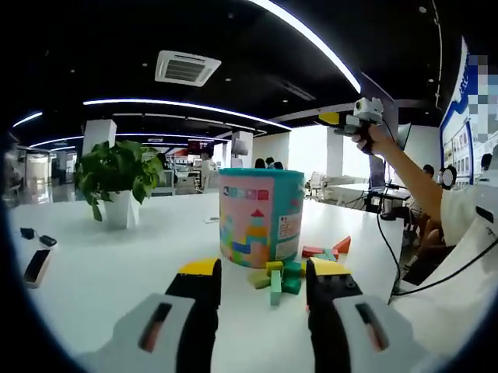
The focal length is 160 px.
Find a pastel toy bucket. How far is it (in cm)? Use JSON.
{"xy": [261, 200], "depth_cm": 29.5}
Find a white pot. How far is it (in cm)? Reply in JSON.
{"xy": [121, 211], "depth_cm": 39.8}
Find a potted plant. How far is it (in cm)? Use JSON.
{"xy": [120, 165], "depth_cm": 33.6}
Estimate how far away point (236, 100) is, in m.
4.034
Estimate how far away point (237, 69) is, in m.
2.548
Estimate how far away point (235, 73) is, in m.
2.690
